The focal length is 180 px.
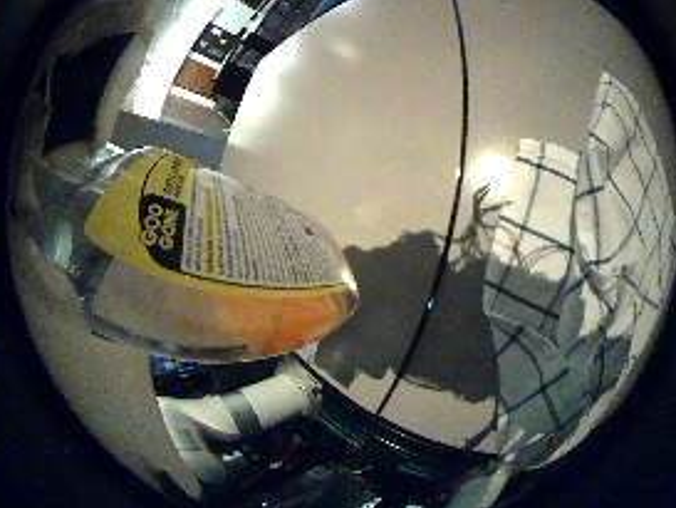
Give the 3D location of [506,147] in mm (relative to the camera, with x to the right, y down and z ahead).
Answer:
(155, -86, 110)

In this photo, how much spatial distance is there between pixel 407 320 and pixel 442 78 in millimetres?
273

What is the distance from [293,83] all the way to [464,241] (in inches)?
19.48

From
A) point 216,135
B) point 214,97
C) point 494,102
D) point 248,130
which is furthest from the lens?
point 214,97

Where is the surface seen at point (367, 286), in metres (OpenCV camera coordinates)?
(0.033, 0.036, 0.209)

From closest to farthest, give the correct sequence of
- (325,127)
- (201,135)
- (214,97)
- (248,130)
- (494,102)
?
1. (494,102)
2. (325,127)
3. (248,130)
4. (201,135)
5. (214,97)

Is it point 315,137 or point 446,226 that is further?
point 315,137

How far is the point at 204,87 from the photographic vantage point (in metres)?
2.68

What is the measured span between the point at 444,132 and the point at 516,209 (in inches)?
4.03

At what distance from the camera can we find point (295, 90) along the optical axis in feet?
1.03

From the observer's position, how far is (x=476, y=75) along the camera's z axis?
0.11 metres

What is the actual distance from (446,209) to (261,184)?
1.219 feet

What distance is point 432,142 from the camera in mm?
153

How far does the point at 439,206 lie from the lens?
0.511ft

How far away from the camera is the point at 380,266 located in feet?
0.65

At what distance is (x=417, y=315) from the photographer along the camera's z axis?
0.17 m

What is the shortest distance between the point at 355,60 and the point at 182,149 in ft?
5.92

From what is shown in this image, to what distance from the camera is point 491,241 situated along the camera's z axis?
131mm

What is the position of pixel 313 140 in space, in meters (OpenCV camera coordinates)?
(-0.043, -0.184, 0.268)

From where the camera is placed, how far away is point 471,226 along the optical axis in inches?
5.57

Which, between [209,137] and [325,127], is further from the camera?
[209,137]

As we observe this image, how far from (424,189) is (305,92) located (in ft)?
1.09

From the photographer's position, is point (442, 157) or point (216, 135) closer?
point (442, 157)
